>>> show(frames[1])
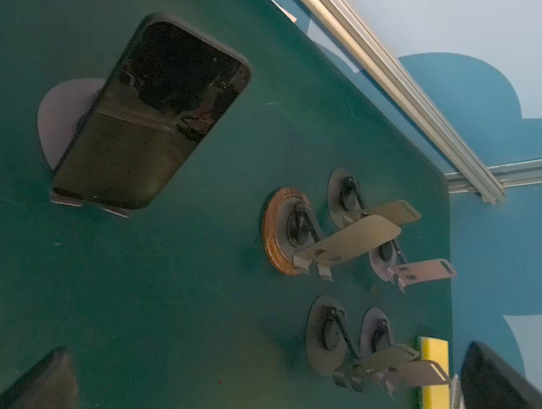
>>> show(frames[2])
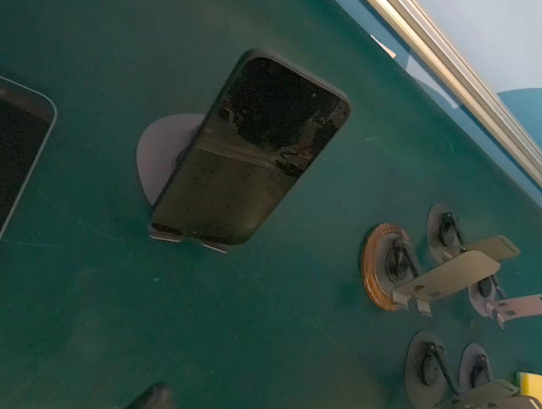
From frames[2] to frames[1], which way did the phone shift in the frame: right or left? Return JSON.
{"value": "left"}
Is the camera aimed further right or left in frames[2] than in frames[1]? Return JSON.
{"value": "left"}
